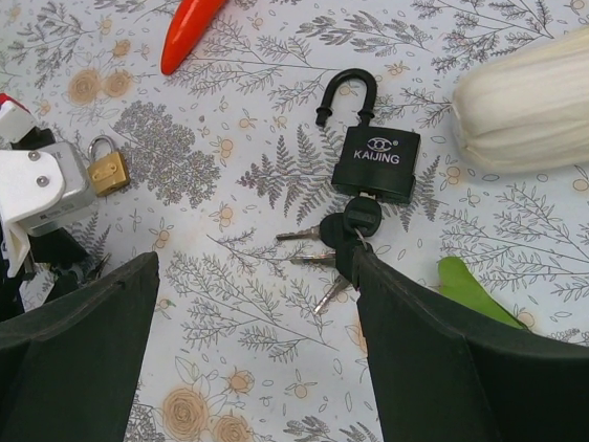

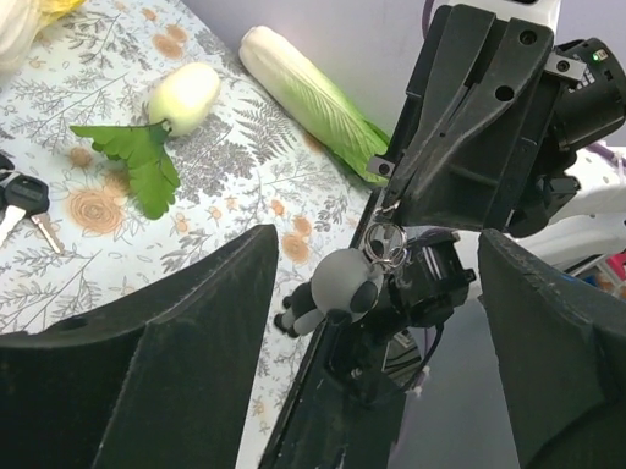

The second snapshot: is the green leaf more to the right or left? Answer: Left
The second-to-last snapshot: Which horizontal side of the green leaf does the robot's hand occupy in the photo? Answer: Left
